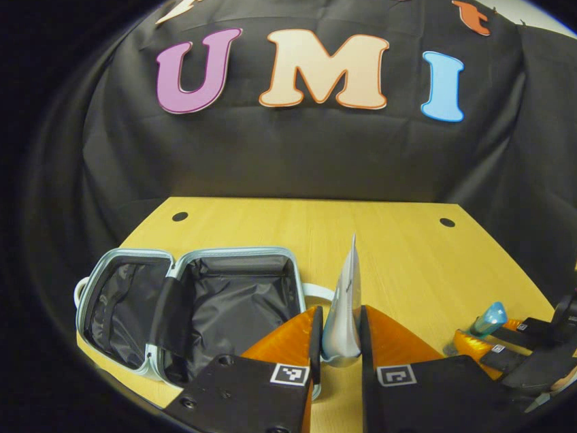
**Question:** Tell me the distance from the camera to point (350, 217).
A: 132.7 cm
B: 88.4 cm
C: 199.3 cm
D: 58.9 cm
**Answer:** D: 58.9 cm

**Question:** Need depth of point (523, 289) from the camera.
A: 25.5 cm
B: 98.8 cm
C: 12.9 cm
D: 50.1 cm
**Answer:** A: 25.5 cm

**Question:** Is point (459, 282) nearer to the camera than point (275, 205), or the other way round?
A: point (459, 282)
B: point (275, 205)
**Answer:** A: point (459, 282)

**Question:** What's the depth to point (225, 199)?
A: 70.4 cm
B: 43.7 cm
C: 27.2 cm
**Answer:** A: 70.4 cm

**Question:** Tell me the distance from the camera to point (301, 259).
A: 116.5 cm
B: 45.3 cm
C: 72.7 cm
D: 186.8 cm
**Answer:** B: 45.3 cm

**Question:** How far is point (523, 289) located from point (225, 199)?
A: 91.2 cm
B: 140.3 cm
**Answer:** A: 91.2 cm

**Question:** Work out how far point (399, 136) is from the camera's viewpoint.
A: 229.7 cm
B: 53.4 cm
C: 25.8 cm
D: 110.8 cm
**Answer:** B: 53.4 cm

